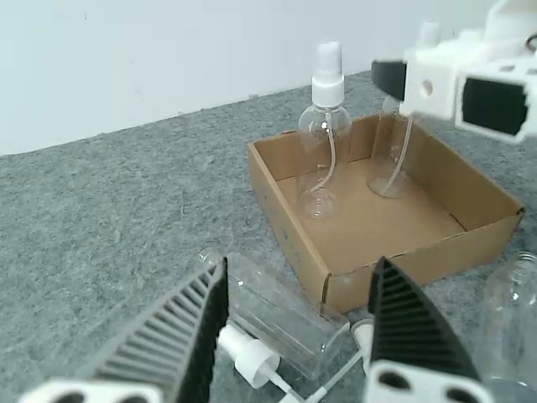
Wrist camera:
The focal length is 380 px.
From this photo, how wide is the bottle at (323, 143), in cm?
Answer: 3.6 cm
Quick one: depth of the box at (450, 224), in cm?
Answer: 29.2 cm
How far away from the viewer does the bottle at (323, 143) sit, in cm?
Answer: 26.6 cm
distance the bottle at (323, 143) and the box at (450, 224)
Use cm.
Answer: 11.9 cm
